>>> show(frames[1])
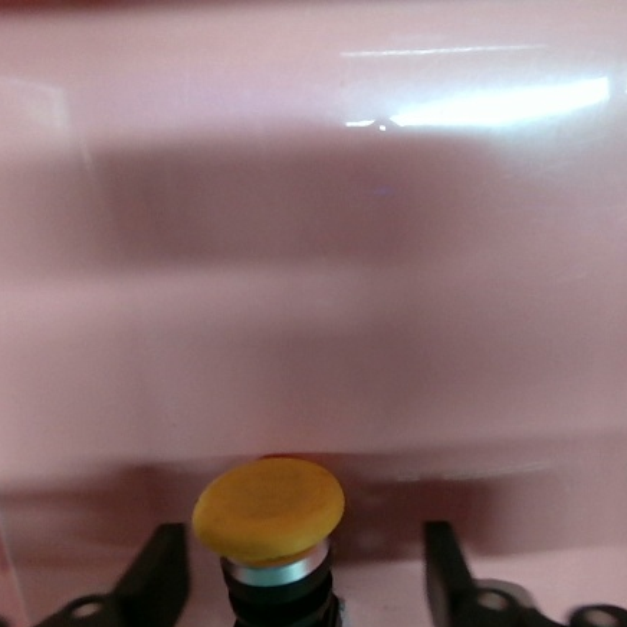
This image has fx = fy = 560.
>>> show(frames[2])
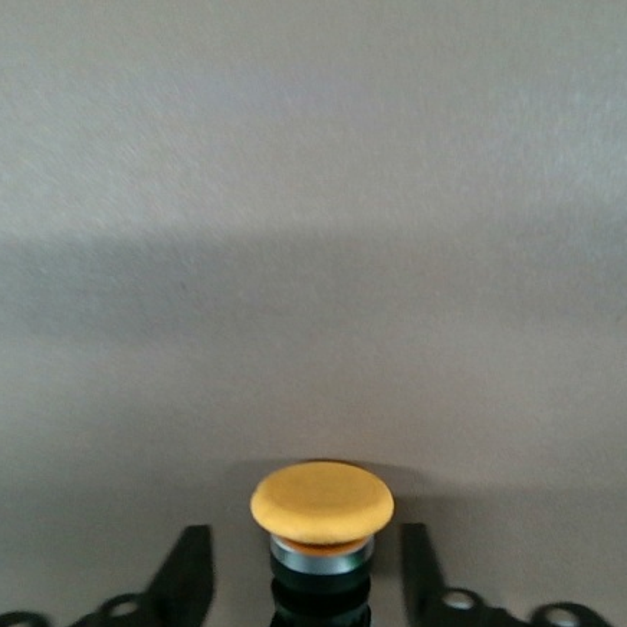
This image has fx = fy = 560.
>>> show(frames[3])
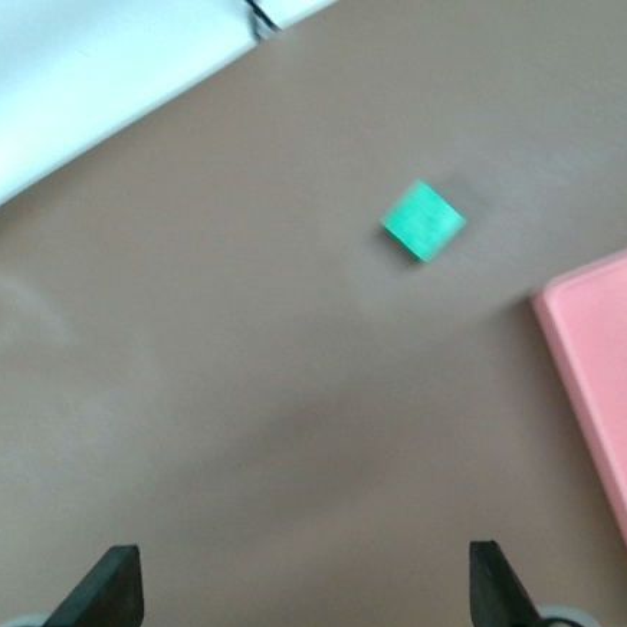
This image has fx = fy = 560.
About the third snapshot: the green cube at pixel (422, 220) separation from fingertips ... 14 inches.
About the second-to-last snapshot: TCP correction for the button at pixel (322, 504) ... 0 inches right; 1 inch up.
